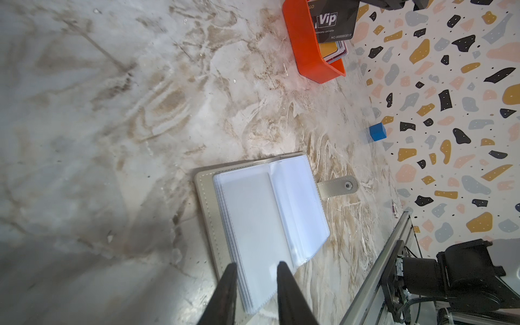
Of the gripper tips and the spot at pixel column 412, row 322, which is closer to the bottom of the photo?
the spot at pixel column 412, row 322

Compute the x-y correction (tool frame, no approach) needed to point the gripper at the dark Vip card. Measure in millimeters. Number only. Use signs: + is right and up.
(113, 157)

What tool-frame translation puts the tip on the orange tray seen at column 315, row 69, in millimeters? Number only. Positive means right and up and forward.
(92, 92, 248)

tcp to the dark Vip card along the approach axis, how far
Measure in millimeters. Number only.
262

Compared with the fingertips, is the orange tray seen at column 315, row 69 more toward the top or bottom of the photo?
top

